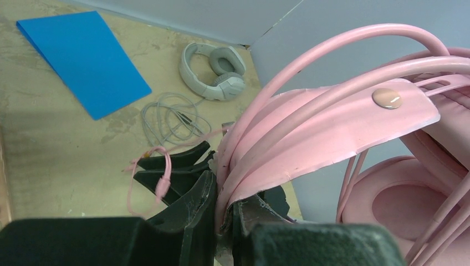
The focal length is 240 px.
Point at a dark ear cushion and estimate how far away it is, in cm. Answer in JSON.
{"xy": [224, 61], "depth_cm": 73.9}
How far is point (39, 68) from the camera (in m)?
0.46
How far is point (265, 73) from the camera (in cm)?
92.7
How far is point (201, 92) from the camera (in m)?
0.67
